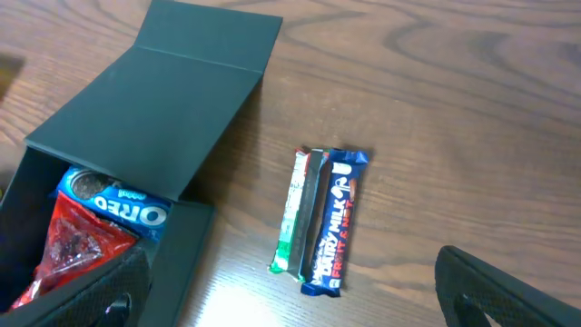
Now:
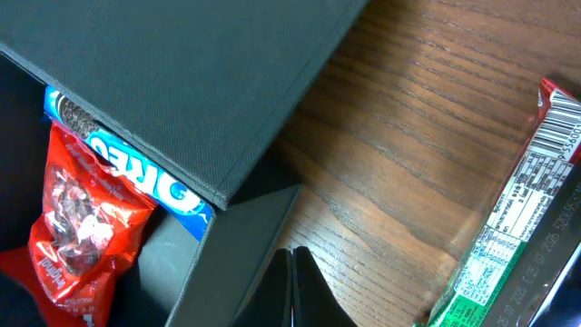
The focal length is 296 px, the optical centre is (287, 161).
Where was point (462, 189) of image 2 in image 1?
[282, 198]
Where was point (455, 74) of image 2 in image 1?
[272, 151]
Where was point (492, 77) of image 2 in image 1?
[285, 150]
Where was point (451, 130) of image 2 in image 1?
[274, 173]
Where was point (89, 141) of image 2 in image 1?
[93, 199]
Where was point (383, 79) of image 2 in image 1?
[245, 155]
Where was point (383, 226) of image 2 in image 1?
[252, 223]
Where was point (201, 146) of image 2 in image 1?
[162, 183]
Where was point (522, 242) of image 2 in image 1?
[297, 211]
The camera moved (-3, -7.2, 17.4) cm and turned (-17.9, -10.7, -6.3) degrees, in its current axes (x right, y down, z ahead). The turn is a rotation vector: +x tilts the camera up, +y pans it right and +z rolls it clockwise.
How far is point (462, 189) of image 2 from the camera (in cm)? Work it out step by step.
Same point in image 1: (282, 198)
Lens distortion: small
With the camera's turn undone = (282, 198) rotated by (17.9, 10.7, 6.3) degrees = (339, 107)
Shift in x = 339 − 462 = -123 px
Pixels from centre = 339 − 287 = 52 px
Depth = (focal length × move right − pixels from centre × move ahead) ÷ shift = (296 × (-3) − 52 × 17.4) ÷ (-123) = (-888 − 904.8) ÷ (-123) = -1792.8 ÷ (-123) = 14.6 cm
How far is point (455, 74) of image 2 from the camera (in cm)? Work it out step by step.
Same point in image 1: (272, 151)
Lens distortion: small
With the camera's turn undone = (272, 151) rotated by (17.9, 10.7, 6.3) degrees = (335, 55)
Shift in x = 335 − 455 = -120 px
Pixels from centre = 335 − 287 = 48 px
Depth = (focal length × move right − pixels from centre × move ahead) ÷ shift = (296 × (-3) − 48 × 17.4) ÷ (-120) = (-888 − 835.2) ÷ (-120) = -1723.2 ÷ (-120) = 14.4 cm
